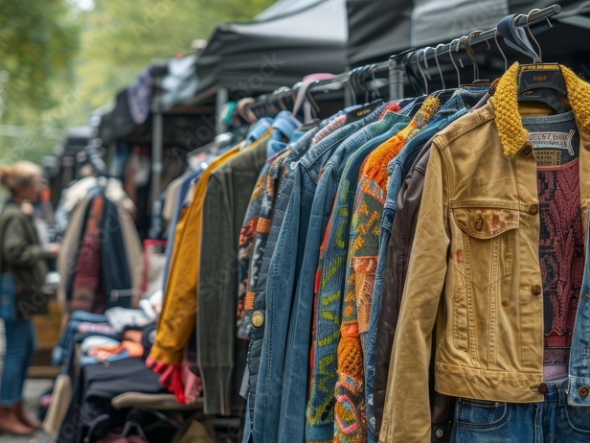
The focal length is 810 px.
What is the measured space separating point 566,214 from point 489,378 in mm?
546

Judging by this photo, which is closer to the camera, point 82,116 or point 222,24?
point 222,24

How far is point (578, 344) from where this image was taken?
90.3 inches

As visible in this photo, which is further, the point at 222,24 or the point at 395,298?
the point at 222,24

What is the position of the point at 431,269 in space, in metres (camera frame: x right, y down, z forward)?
(0.38, 0.14, 2.28)

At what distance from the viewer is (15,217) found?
21.3ft

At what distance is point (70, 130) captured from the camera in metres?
16.7

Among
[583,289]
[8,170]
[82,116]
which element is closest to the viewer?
[583,289]

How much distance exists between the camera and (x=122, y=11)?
63.0 ft

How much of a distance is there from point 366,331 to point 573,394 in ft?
2.05

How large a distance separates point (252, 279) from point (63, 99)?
56.4ft

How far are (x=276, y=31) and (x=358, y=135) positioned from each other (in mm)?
2731

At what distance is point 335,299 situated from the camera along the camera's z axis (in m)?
2.72

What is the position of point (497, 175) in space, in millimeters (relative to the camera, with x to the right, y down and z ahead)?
(583, -131, 2348)

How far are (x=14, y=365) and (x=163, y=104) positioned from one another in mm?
2459

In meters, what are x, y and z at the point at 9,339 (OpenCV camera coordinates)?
(-2.30, 0.95, 6.51)

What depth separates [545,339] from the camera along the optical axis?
7.89 ft

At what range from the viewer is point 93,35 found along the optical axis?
66.8ft

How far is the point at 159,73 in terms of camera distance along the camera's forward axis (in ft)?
23.1

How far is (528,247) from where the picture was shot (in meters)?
2.32

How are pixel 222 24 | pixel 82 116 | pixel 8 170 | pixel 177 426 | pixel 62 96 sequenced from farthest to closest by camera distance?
1. pixel 82 116
2. pixel 62 96
3. pixel 8 170
4. pixel 222 24
5. pixel 177 426

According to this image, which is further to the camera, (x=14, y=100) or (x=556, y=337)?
(x=14, y=100)

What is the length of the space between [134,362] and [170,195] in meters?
1.64
